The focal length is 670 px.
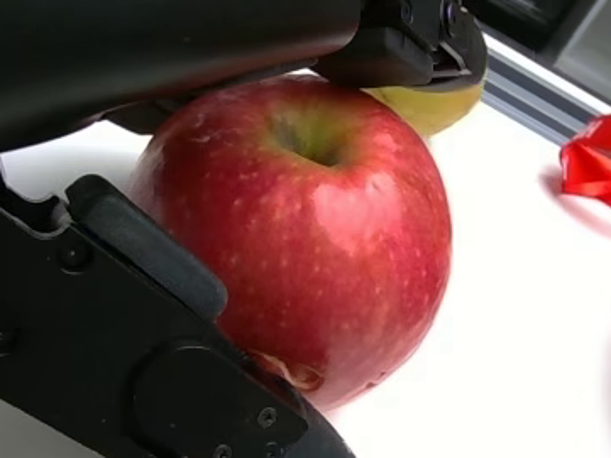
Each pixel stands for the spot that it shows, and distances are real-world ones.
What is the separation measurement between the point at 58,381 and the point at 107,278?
0.016 meters

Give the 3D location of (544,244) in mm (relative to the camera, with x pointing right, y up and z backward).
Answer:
(104, -7, -287)

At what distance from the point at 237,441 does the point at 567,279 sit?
0.207m

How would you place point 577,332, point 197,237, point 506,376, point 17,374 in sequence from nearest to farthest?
point 17,374, point 197,237, point 506,376, point 577,332

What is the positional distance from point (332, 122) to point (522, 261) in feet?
0.523

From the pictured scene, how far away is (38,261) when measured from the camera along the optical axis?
90mm

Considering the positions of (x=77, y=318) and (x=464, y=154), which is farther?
(x=464, y=154)

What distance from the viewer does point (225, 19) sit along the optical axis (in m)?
0.076

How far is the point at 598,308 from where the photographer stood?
0.265 m

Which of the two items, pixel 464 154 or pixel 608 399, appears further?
pixel 464 154

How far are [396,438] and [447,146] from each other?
180 millimetres

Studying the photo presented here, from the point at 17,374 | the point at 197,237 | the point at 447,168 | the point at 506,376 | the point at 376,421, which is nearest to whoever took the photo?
the point at 17,374

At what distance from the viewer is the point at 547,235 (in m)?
0.293

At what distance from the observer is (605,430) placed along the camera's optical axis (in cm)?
21.1

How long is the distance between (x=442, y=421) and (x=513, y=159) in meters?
0.191

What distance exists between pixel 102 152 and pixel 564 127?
0.296 metres

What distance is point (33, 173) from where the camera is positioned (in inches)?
8.00

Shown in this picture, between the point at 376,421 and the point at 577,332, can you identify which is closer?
the point at 376,421

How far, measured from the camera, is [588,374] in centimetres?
23.0

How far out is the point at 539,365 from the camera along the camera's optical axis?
0.224 meters

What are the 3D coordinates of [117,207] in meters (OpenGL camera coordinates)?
(-0.026, 0.003, -0.095)

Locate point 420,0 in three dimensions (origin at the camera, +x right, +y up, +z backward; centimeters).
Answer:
(2.2, 4.3, -12.4)

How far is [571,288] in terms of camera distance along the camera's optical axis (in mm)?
268
